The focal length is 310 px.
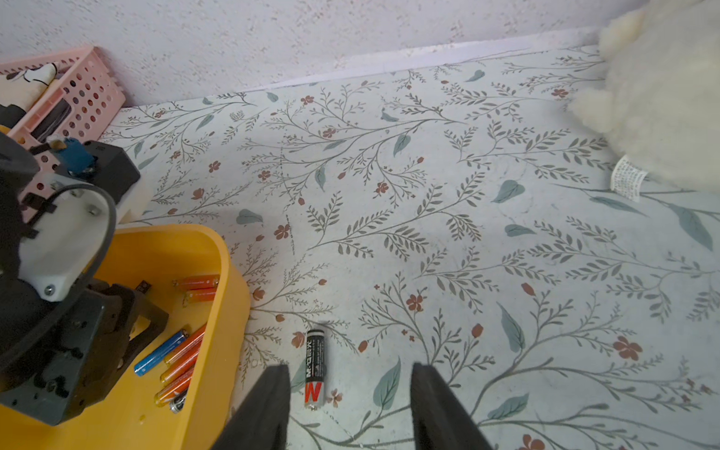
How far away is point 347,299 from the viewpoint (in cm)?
26.3

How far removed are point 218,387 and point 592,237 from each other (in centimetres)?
29.7

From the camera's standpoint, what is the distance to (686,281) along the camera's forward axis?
0.230 metres

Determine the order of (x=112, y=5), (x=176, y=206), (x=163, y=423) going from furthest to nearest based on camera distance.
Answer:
1. (x=112, y=5)
2. (x=176, y=206)
3. (x=163, y=423)

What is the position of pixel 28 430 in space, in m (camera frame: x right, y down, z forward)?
(-0.238, 0.137, 0.221)

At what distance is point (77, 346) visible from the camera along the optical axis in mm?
173

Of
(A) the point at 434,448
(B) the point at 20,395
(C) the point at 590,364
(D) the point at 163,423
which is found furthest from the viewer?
(D) the point at 163,423

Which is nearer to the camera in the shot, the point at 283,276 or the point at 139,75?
the point at 283,276

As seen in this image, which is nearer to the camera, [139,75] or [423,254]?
[423,254]

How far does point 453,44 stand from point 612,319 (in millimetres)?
355

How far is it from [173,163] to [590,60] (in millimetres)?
523

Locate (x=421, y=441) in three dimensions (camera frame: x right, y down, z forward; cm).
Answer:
(1.7, 5.7, 9.3)

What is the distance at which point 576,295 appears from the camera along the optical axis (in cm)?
23.7

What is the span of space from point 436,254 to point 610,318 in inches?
4.85

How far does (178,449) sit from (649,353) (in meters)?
0.289

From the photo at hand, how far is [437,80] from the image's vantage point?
39.1 centimetres

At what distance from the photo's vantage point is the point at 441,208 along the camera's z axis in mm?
293

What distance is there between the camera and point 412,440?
209 mm

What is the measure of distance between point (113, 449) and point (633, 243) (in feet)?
1.377

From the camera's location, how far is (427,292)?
10.05 inches

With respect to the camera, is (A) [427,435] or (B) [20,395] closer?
(A) [427,435]

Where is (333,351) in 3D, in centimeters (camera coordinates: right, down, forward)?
(-2.1, 9.0, 24.3)

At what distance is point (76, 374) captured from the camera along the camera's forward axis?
0.556 ft
